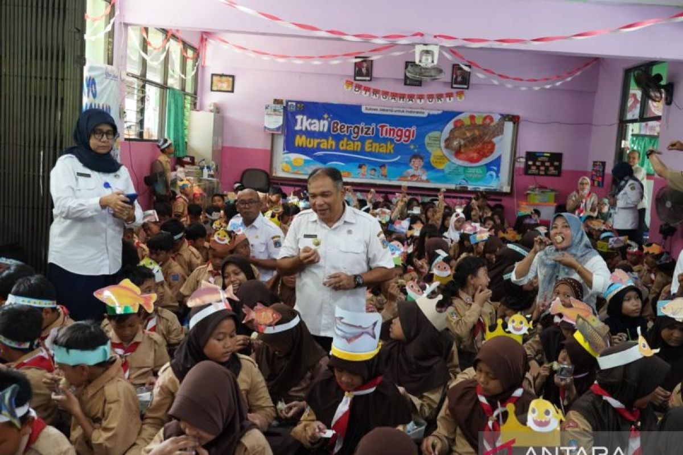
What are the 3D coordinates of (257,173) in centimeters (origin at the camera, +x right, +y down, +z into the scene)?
(-161, -103, 1316)

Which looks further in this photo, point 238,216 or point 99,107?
point 99,107

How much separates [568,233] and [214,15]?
17.3ft

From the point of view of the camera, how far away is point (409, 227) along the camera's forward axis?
26.5 ft

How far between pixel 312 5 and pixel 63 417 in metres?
6.17

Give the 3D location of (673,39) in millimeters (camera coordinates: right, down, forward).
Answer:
(3909, -2214, 8102)

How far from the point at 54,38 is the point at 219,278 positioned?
1.87 metres

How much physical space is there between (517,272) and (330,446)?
2.27m

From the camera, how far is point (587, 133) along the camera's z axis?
13430mm

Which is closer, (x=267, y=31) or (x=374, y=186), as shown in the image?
(x=267, y=31)

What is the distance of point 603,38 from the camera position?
8.02 m

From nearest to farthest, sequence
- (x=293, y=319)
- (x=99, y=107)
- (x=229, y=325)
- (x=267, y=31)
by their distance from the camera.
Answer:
(x=229, y=325), (x=293, y=319), (x=99, y=107), (x=267, y=31)

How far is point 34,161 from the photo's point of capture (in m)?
4.50

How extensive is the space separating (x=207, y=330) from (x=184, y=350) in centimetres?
13

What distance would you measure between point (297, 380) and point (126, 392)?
0.95m

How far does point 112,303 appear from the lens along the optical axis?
9.82ft

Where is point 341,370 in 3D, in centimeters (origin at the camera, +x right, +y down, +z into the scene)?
(0, 58, 281)

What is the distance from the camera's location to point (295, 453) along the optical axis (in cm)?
278

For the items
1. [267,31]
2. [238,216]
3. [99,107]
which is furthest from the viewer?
[267,31]

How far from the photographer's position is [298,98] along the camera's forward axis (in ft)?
43.8

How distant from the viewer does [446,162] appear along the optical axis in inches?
521

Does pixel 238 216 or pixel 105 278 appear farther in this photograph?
pixel 238 216

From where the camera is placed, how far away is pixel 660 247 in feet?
24.8
